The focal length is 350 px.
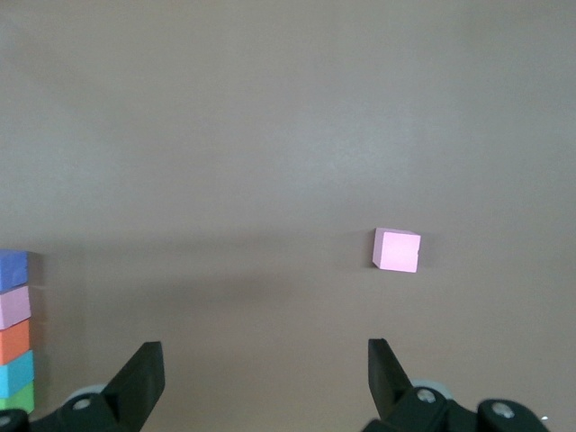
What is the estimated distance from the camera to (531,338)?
0.632 metres

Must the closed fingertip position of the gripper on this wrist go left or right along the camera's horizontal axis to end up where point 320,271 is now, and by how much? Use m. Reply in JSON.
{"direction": "right", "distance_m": 0.066}

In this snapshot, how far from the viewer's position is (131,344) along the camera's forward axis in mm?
651

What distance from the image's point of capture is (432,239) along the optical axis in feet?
2.026

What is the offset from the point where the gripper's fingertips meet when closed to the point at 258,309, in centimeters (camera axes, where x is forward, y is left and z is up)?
(47.5, 4.7, -10.9)

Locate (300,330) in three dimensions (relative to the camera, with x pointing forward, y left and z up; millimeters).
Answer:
(641, -18, -209)

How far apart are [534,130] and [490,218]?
6.48 inches

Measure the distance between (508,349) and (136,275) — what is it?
699 millimetres

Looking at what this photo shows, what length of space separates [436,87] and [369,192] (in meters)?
0.209

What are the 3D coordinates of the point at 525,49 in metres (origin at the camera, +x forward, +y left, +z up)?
(0.579, -0.394, 0.283)

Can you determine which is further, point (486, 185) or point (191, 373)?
point (191, 373)

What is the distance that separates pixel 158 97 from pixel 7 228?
14.61 inches

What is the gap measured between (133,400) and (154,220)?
54.3 centimetres

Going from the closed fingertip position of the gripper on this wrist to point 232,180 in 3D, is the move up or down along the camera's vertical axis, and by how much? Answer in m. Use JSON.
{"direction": "up", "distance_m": 0.125}

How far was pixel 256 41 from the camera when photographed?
0.589 meters

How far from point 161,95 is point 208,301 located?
374 millimetres

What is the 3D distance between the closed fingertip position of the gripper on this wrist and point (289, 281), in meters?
0.471

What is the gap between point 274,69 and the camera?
59.3 centimetres

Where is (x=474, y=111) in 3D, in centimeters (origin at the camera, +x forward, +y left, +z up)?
(59.2, -31.6, 18.2)

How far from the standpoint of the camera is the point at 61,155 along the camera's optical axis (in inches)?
24.29

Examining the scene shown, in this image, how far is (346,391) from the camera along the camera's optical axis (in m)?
0.652

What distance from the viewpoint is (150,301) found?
64.1 centimetres

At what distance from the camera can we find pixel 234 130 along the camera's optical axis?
606mm

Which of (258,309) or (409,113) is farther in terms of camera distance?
(258,309)
